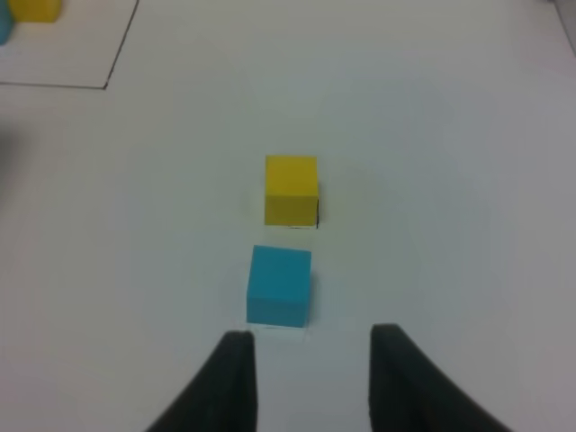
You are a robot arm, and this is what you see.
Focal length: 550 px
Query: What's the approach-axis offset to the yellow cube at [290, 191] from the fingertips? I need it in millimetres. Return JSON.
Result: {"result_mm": 289}
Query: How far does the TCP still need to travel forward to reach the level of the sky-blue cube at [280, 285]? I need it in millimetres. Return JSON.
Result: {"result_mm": 220}
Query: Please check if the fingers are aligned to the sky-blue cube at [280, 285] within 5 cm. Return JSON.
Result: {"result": false}
